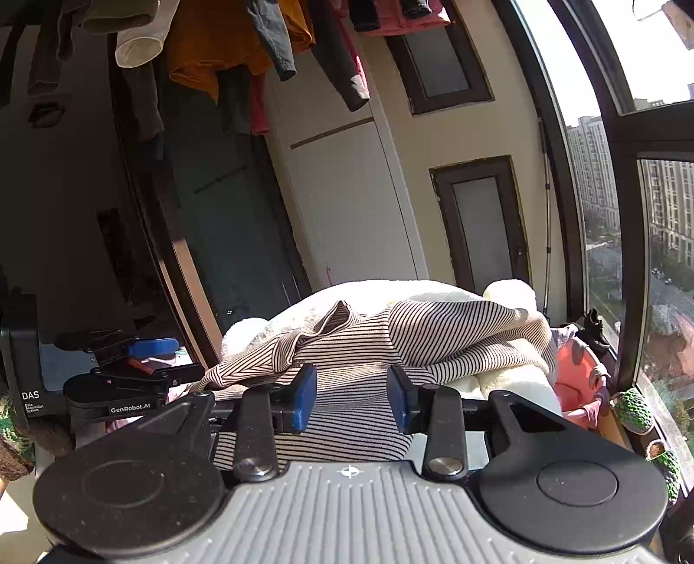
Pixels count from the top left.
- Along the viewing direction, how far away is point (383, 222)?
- 1.72 meters.
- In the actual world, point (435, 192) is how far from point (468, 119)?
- 0.44 meters.
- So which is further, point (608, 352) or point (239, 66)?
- Point (608, 352).
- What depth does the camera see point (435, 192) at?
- 1.61 meters.
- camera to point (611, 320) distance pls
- 1.21 meters.
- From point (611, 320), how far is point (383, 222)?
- 1.33 meters.
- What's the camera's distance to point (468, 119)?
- 1.41 meters.
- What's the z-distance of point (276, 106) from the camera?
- 1.62 meters.
